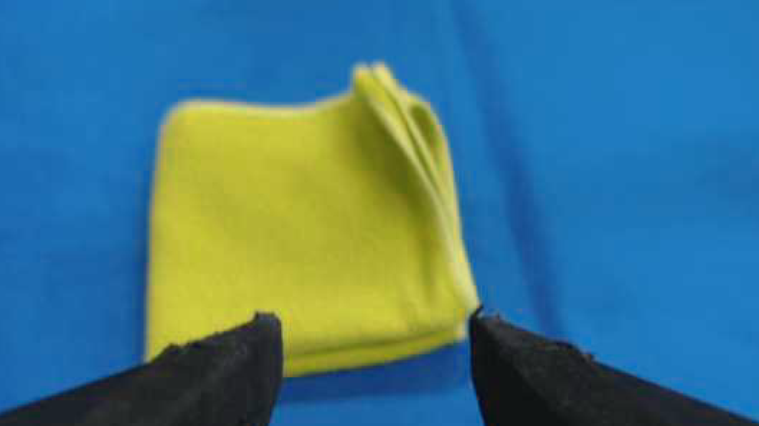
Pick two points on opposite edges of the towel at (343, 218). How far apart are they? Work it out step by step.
Real size ≈ 14.4 cm
Edges: (149, 257), (455, 197)
Size in pixels = √((455 − 149)² + (257 − 197)²) = 312 px
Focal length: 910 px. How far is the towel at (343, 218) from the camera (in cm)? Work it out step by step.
Depth = focal length × real size / size in pixels = 910 × 14.4 / 312 = 42.0 cm
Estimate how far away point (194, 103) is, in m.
0.463
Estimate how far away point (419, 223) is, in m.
0.408
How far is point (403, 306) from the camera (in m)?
0.393
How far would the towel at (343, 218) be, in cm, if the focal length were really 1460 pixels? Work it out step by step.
Depth = focal length × real size / size in pixels = 1460 × 14.4 / 312 = 67.4 cm
